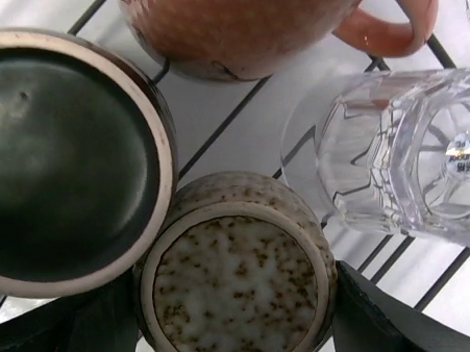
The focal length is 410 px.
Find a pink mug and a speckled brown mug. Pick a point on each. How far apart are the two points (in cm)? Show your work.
Pink mug: pixel (225, 23), depth ≈ 9.3 cm
Speckled brown mug: pixel (239, 279), depth ≈ 11.4 cm
Difference across the image ≈ 6.2 cm
Depth difference = 11.4 - 9.3 = 2.1 cm
Total distance = sqrt(difference across the image^2 + depth difference^2) = sqrt(6.2^2 + 2.1^2) = 6.5 cm
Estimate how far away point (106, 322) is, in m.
0.104
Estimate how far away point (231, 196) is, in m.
0.112
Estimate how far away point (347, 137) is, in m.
0.131
